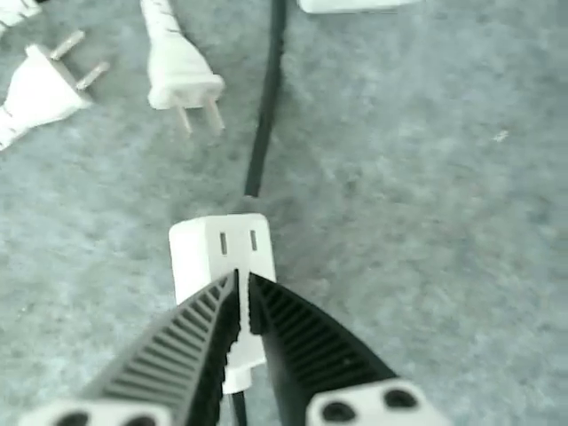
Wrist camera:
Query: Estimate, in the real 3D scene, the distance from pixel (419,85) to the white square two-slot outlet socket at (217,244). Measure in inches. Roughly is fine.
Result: 4 inches
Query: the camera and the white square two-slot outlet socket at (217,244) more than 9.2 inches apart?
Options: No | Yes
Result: No
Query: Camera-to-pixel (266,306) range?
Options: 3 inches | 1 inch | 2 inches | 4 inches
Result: 4 inches
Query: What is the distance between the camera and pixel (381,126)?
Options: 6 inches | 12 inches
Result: 6 inches
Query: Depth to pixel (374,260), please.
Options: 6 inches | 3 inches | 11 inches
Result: 6 inches
